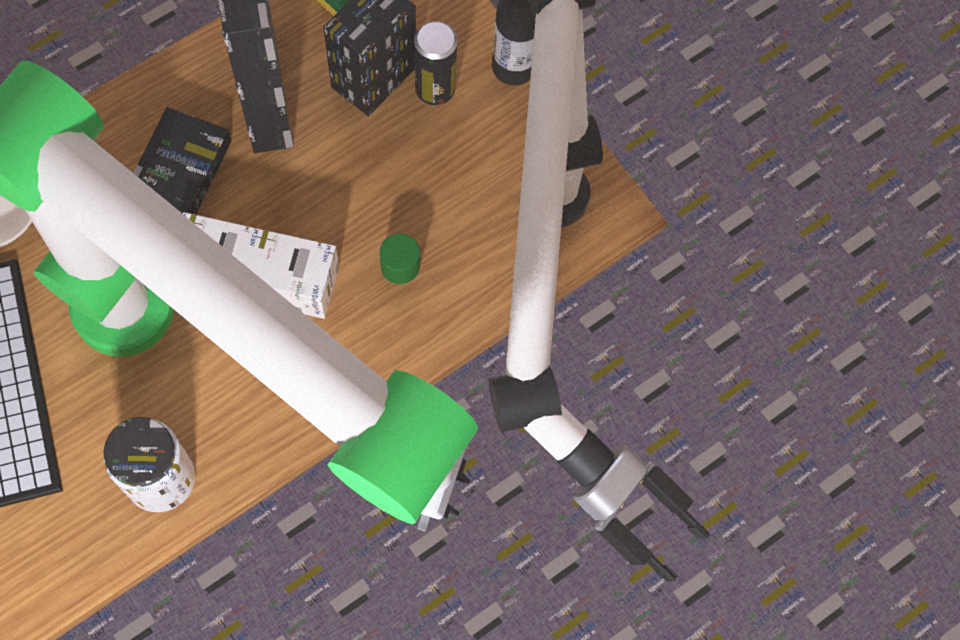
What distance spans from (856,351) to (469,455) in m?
0.755

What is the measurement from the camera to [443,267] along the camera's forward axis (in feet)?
6.136

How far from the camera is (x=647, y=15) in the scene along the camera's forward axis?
2.996 m

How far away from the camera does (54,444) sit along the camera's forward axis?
5.842 feet

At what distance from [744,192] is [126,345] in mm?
1467

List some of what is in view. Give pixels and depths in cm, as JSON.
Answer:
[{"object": "box", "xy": [370, 50], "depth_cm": 178.6}]

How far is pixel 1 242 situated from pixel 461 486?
1082mm

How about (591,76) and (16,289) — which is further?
(591,76)

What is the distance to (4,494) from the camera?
5.726ft

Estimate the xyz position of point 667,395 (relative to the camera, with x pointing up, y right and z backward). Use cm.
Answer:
(-14.0, 34.7, -274.3)

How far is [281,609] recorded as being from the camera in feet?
8.513

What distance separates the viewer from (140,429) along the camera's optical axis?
5.391ft

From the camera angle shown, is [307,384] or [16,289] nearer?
[307,384]

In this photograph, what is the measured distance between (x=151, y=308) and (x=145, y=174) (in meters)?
0.178

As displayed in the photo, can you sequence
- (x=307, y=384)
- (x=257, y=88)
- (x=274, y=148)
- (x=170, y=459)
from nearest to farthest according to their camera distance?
(x=307, y=384)
(x=170, y=459)
(x=257, y=88)
(x=274, y=148)

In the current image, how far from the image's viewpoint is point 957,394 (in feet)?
9.068

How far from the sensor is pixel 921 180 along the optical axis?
9.518ft

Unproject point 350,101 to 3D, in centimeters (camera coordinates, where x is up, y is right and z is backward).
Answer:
(28.5, -16.9, -193.4)
